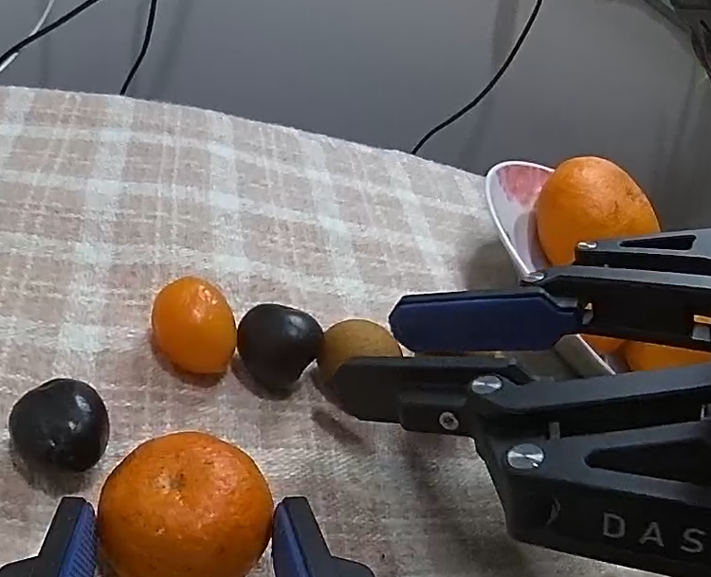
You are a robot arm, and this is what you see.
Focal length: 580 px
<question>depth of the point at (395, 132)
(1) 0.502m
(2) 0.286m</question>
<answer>1</answer>
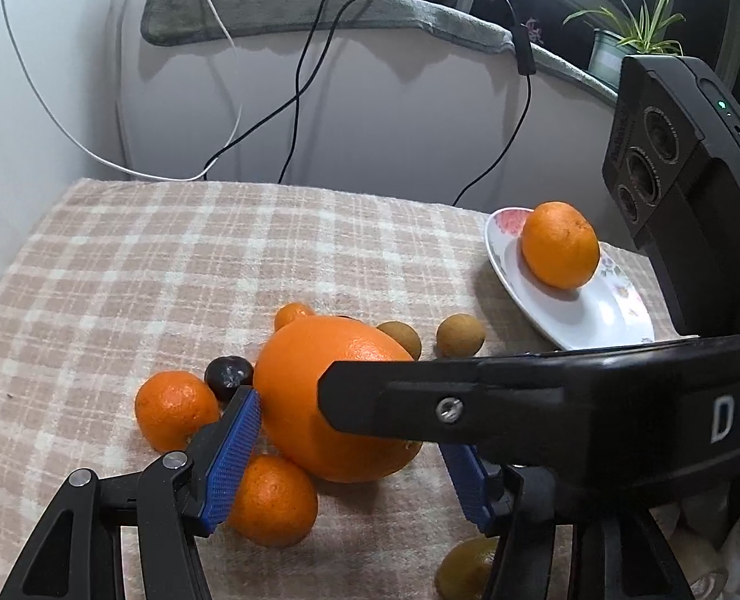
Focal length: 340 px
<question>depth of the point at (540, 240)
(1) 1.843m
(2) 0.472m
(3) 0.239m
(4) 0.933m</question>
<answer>3</answer>
